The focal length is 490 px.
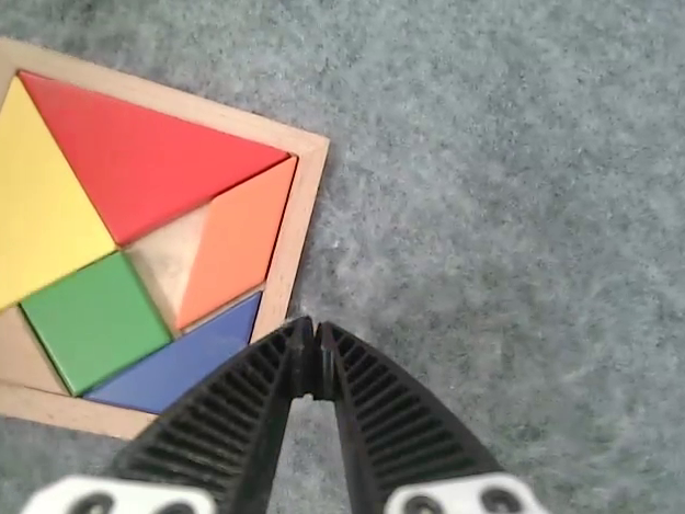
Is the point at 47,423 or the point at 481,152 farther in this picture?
the point at 481,152

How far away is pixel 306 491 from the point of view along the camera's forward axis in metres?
0.181

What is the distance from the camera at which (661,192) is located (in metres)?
0.223

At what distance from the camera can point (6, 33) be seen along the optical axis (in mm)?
181

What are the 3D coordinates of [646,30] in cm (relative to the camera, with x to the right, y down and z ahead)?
(14.5, -10.8, 23.3)

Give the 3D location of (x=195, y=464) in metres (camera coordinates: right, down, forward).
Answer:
(-0.024, 0.034, 0.083)

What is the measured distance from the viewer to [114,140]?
17.5cm

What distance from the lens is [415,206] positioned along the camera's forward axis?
0.201 m

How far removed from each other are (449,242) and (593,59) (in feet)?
0.372

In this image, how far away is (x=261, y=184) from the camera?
0.183m

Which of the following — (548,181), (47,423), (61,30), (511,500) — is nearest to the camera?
(511,500)

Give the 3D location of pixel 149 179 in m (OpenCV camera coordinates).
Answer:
(-0.068, -0.027, 0.176)

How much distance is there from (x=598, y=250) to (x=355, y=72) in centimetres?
12.9

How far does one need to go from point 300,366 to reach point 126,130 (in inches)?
4.42

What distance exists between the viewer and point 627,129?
224 millimetres

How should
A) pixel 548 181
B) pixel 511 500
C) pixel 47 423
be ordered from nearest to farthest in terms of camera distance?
1. pixel 511 500
2. pixel 47 423
3. pixel 548 181

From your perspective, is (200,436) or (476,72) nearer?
(200,436)

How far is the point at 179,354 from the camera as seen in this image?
0.171 metres

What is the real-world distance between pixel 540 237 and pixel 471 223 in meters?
0.032

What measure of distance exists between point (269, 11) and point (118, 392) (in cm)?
15.5

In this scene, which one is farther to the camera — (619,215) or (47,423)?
(619,215)

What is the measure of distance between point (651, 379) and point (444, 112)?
0.474 feet

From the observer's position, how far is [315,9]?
204 mm
